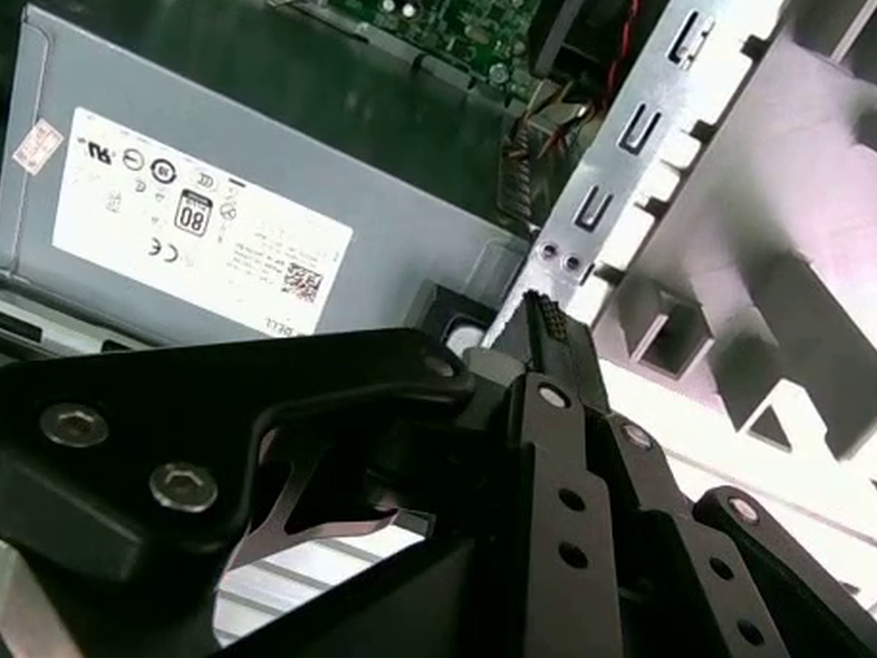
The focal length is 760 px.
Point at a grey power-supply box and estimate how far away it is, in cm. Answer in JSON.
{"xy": [227, 169], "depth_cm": 20.3}
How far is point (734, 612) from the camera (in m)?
0.09
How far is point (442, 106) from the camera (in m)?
0.29
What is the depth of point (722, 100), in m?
0.34
